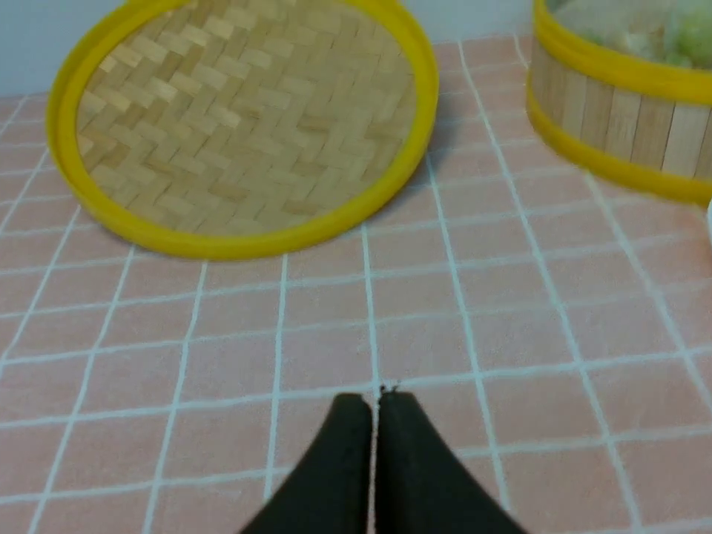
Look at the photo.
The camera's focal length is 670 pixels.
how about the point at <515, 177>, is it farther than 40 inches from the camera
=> no
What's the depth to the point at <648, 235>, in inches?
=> 14.9 inches
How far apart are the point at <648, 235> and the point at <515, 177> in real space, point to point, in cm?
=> 9.2 centimeters
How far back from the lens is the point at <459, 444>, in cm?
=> 28.7 centimeters
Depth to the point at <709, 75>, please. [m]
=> 0.351 meters
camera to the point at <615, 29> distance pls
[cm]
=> 48.0 centimeters
